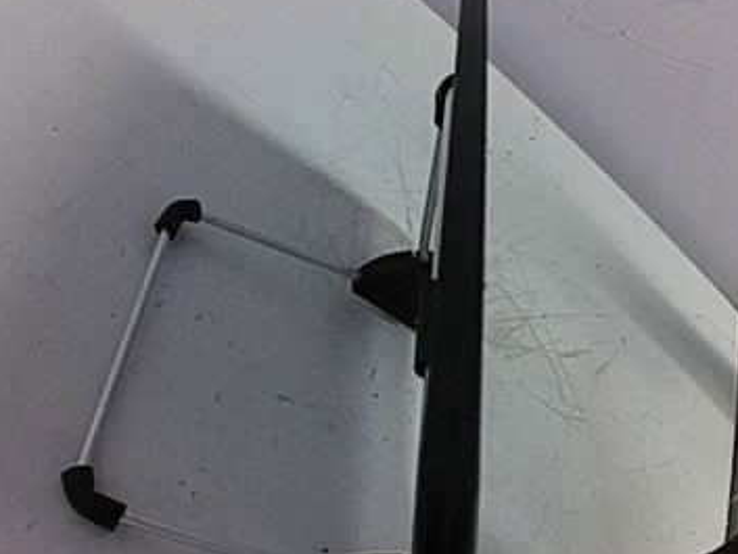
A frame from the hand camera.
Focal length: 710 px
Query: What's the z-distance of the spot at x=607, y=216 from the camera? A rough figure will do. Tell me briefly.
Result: About 61 cm.
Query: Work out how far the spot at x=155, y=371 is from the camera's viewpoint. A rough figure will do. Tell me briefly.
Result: Somewhere near 28 cm.
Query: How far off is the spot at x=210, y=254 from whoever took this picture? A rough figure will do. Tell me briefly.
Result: Estimated at 33 cm.
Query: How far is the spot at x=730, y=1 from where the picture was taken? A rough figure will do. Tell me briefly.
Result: Roughly 57 cm from the viewpoint.
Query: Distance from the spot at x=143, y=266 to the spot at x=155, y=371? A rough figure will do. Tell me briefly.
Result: Around 5 cm.
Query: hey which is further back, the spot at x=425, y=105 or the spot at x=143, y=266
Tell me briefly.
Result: the spot at x=425, y=105
